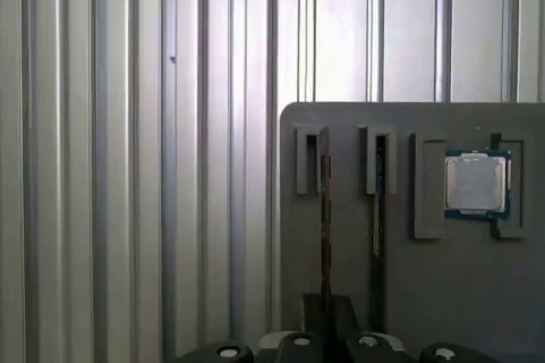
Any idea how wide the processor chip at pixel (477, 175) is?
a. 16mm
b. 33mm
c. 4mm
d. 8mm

b.

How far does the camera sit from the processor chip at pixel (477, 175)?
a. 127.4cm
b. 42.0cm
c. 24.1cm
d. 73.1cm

c.

